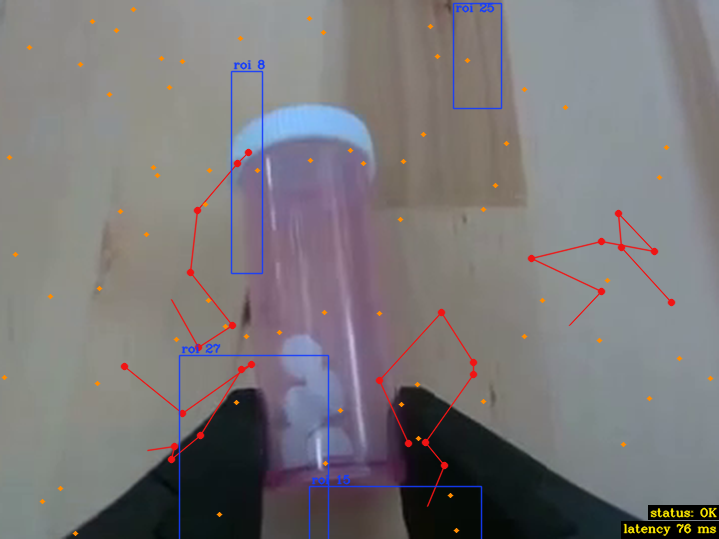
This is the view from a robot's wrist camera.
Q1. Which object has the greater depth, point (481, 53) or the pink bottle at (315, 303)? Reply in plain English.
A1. Point (481, 53) is more distant.

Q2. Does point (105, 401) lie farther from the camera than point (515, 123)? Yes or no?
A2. No.

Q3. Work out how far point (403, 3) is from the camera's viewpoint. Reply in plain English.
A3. It's 17 centimeters away.

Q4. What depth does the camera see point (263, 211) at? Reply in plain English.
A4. Roughly 11 centimeters from the viewpoint.

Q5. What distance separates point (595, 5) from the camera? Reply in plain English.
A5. Approximately 17 centimeters.

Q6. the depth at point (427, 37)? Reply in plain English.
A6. The depth is 16 centimeters.

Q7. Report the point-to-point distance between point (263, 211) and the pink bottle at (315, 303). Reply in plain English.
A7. Approximately 2 centimeters.

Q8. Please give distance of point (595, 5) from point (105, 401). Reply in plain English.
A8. Around 15 centimeters, point to point.

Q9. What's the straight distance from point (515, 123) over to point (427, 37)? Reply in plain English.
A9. I get 3 centimeters.

